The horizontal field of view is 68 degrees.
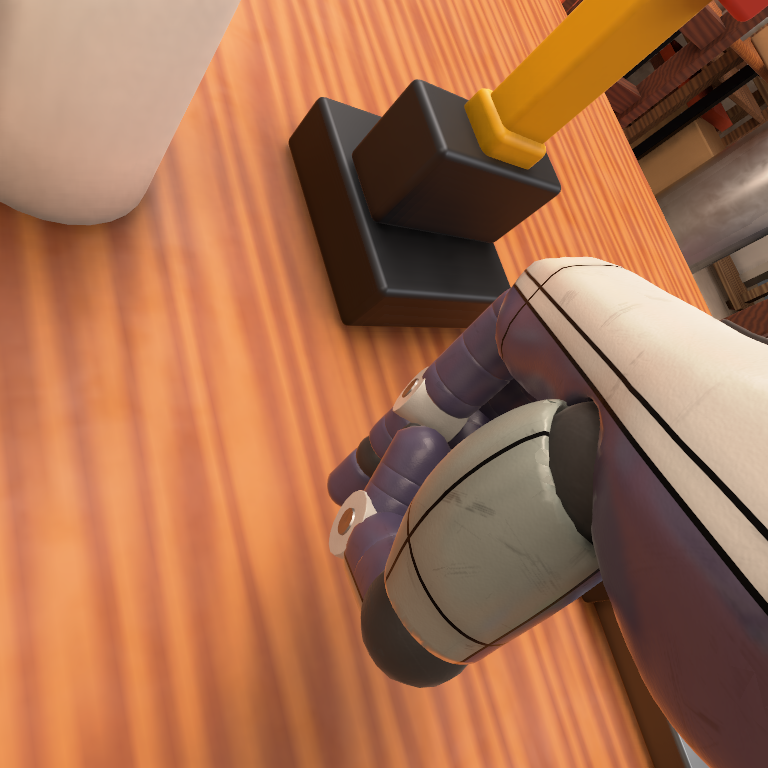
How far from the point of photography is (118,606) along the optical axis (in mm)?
171

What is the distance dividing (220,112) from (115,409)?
0.17 meters

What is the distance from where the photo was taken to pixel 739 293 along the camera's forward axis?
320.9 centimetres

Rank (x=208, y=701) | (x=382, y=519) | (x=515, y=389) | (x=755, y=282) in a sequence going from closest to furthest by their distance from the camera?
(x=382, y=519), (x=515, y=389), (x=208, y=701), (x=755, y=282)

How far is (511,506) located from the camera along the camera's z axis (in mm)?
81

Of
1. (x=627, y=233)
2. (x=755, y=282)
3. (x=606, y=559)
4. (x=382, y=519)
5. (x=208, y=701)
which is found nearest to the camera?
(x=606, y=559)

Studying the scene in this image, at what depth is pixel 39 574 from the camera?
162 mm

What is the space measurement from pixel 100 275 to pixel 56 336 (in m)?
0.03

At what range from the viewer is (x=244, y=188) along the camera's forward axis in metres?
0.27

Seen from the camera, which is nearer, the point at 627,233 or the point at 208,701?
the point at 208,701

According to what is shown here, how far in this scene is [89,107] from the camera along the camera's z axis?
6.46 inches

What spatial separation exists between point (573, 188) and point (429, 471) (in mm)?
460

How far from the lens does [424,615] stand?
9.3 cm

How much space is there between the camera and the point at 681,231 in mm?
2395

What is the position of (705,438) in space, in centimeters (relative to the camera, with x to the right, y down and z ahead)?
(3.5, 0.6, 6.3)

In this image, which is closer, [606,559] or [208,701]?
[606,559]

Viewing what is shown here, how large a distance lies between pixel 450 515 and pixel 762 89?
12.613ft

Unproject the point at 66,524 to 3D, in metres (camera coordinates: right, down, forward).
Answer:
(-0.095, 0.042, 0.171)

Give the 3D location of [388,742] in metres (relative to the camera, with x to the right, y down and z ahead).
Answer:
(0.002, 0.130, 0.206)

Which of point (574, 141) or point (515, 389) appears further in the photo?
point (574, 141)

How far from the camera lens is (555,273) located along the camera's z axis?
0.373 ft

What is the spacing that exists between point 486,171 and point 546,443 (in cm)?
19.3

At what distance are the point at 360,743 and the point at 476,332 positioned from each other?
6.12 inches
